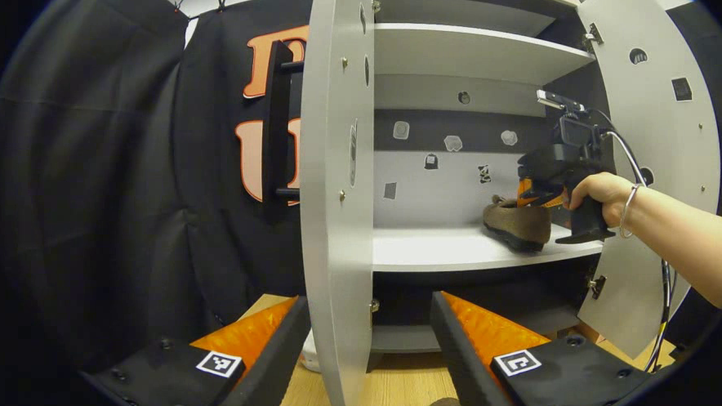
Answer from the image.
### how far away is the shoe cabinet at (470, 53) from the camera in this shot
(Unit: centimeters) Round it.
47 cm

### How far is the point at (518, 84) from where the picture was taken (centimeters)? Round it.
58 cm

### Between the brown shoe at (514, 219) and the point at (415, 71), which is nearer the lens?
the brown shoe at (514, 219)

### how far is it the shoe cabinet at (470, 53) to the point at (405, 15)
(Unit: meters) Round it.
0.27 m

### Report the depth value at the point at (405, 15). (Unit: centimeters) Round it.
56 cm

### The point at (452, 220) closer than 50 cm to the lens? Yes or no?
no

